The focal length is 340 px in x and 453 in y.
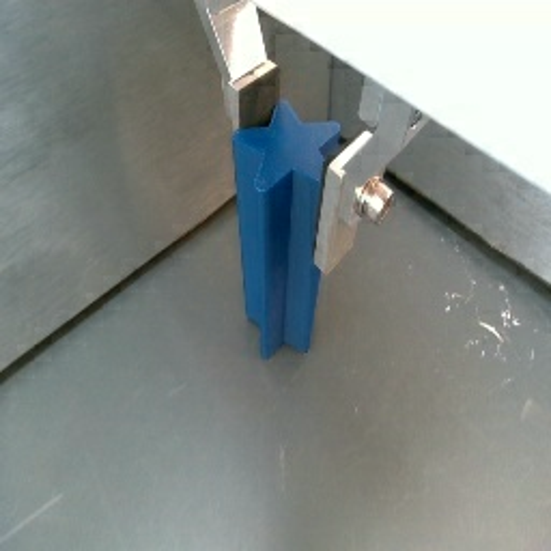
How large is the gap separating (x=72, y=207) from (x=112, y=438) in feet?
0.356

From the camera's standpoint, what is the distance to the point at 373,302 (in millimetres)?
217

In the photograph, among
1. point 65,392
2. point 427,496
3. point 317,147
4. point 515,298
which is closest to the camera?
point 317,147

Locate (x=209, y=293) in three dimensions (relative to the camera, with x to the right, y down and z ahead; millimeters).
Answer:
(-39, 8, 225)

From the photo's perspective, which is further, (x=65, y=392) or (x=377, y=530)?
(x=65, y=392)

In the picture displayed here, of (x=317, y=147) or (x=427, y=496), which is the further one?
(x=427, y=496)

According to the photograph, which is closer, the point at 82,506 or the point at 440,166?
the point at 82,506

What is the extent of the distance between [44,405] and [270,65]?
0.184 metres

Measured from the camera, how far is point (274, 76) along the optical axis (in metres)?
0.143

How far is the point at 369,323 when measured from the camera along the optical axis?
0.209 metres

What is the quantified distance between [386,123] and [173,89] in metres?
0.180

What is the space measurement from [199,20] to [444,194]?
0.658 ft

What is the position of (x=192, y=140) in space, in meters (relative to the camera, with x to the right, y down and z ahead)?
(-0.055, -0.074, 0.242)

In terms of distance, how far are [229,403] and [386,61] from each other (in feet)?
0.499

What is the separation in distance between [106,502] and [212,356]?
0.250ft

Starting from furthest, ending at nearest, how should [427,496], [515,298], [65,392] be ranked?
[515,298] > [65,392] > [427,496]

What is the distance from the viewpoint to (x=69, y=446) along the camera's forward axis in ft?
0.585

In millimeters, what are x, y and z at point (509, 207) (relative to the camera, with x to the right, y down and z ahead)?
(157, -35, 219)

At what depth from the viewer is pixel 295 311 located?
180 millimetres

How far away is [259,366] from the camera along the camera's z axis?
0.198m

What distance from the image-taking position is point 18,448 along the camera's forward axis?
179 millimetres

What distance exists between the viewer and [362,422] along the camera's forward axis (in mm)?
179

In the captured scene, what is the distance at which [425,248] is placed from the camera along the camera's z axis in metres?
0.238
